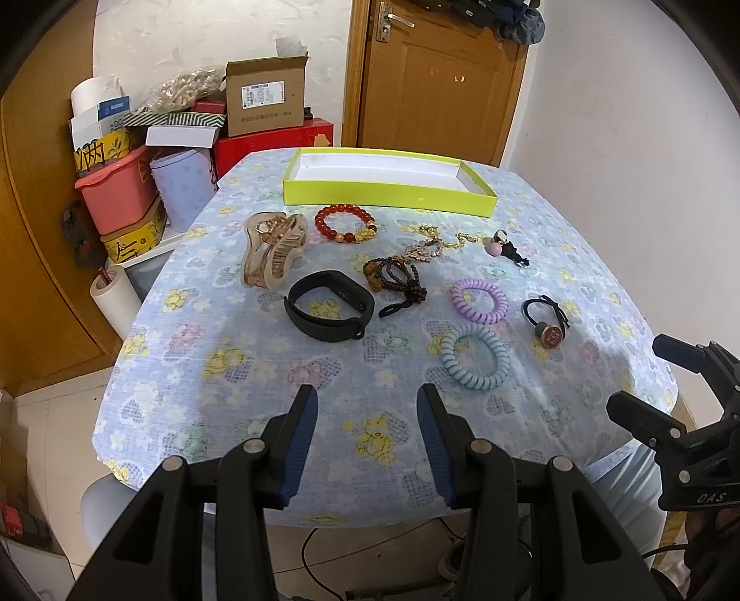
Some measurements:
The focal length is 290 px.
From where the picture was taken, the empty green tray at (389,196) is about 32.6 cm away.
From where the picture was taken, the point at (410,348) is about 19.8 cm away.
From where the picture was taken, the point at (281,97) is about 65.1 cm away.
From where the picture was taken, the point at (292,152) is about 47.9 cm away.
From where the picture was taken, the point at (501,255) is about 29.3 cm away.
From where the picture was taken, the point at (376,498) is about 12.9 cm away.
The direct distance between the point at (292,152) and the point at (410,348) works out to 48.0 cm.
